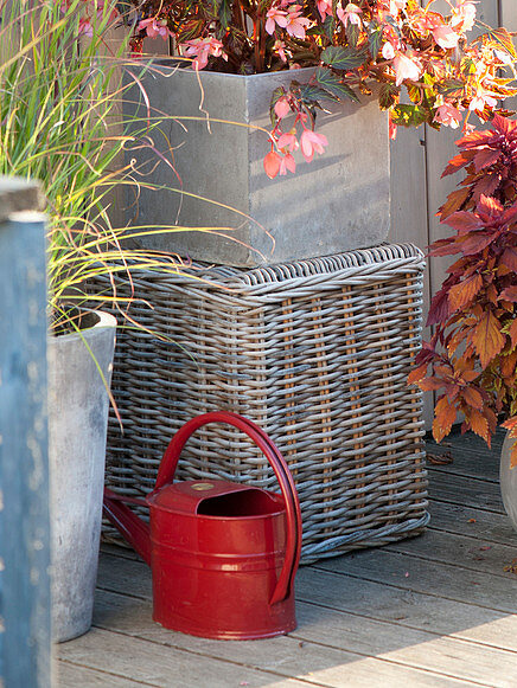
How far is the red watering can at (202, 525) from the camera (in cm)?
399.0
